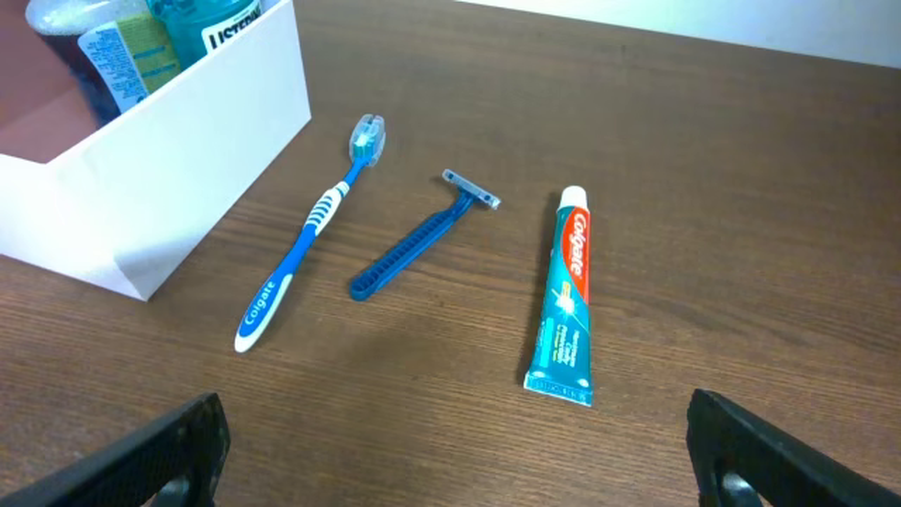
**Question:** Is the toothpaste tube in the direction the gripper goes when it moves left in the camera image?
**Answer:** No

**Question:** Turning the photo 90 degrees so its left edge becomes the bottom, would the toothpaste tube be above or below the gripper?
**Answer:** Above

